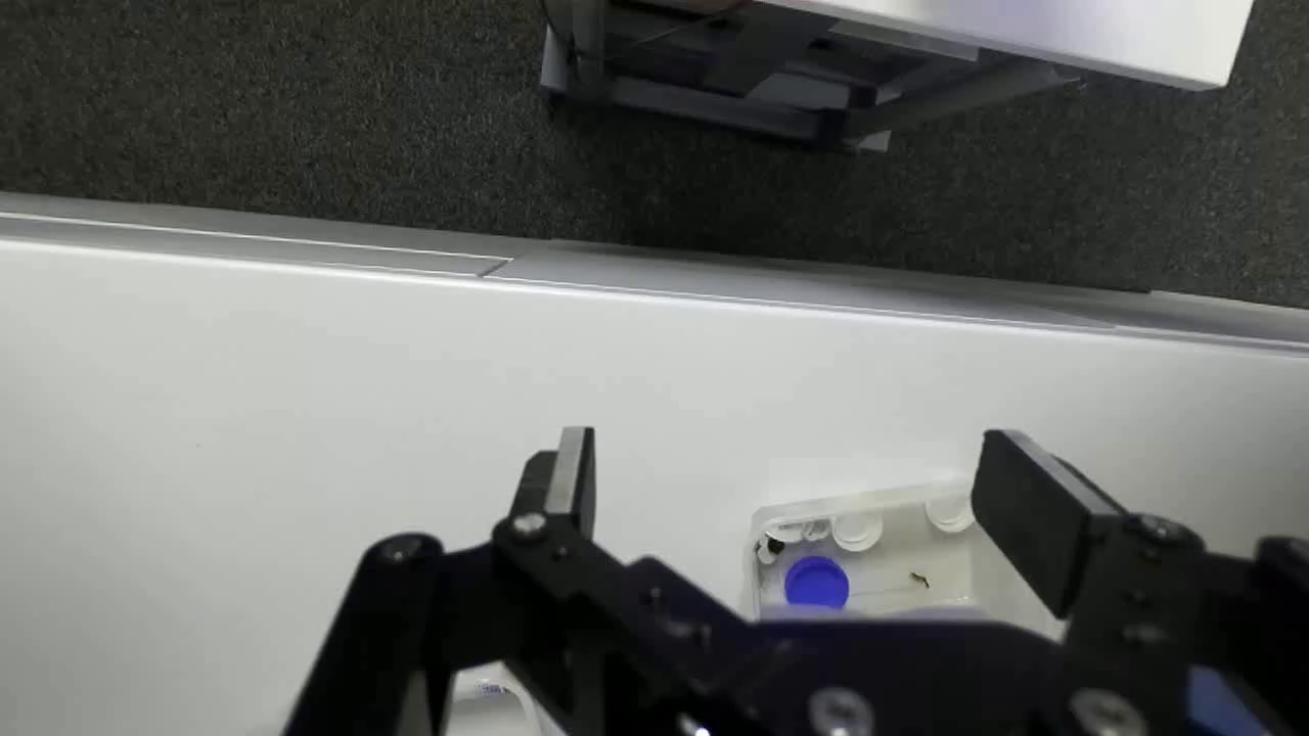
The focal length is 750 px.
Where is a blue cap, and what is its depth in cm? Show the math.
Pixel: (815, 576)
Edges: (786, 578), (848, 583)
Apparent span = √((848 − 786)² + (583 − 578)²) = 62 px
Physical span ≈ 3.9 cm
Depth = focal length × physical span / apparent span = 750 × 3.9 / 62 = 47.2 cm
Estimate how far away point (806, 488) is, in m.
0.45
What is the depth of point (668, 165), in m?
1.19
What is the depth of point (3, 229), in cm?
41.3
